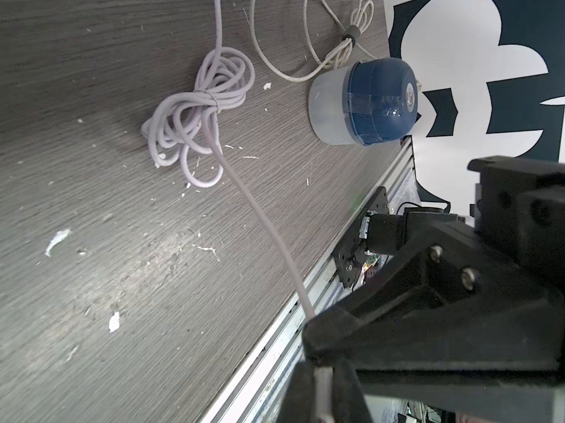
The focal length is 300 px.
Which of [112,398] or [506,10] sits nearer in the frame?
[112,398]

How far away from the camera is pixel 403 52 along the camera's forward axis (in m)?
0.606

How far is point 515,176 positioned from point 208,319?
24.0 centimetres

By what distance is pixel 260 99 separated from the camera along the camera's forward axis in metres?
0.300

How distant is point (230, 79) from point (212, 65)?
18 millimetres

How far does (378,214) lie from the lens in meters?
0.469

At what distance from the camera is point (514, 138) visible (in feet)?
1.843

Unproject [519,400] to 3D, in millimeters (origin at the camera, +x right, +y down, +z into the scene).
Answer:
(72, 53, 83)

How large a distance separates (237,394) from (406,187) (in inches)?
21.33

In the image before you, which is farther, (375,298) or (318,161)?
(318,161)

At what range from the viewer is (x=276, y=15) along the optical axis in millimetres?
312

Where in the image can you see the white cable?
(251, 204)

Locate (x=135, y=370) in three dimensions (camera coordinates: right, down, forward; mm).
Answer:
(-98, 102, 220)

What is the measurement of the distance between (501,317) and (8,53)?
236mm

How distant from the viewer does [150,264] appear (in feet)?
0.737

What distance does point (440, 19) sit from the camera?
1.782ft

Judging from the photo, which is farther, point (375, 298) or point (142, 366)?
point (142, 366)

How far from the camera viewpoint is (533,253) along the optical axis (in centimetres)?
8.6
